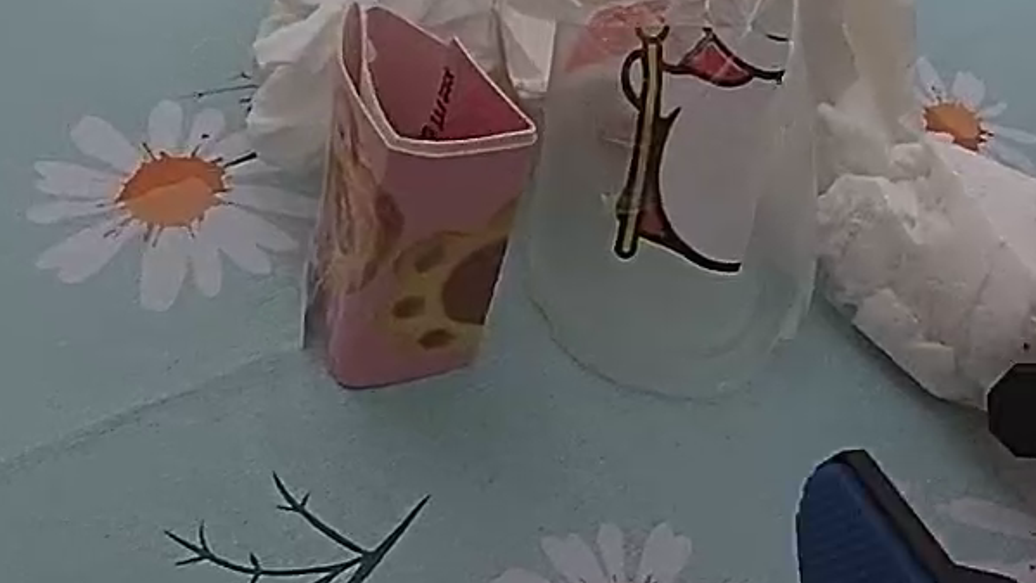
Toward which side of the frame must the pink carton located at (417, 230) be moved to get to the crumpled tissue wad? Say left or right.
right
Is the pink carton located at (417, 230) less wide than 54 mm? True or false?
true
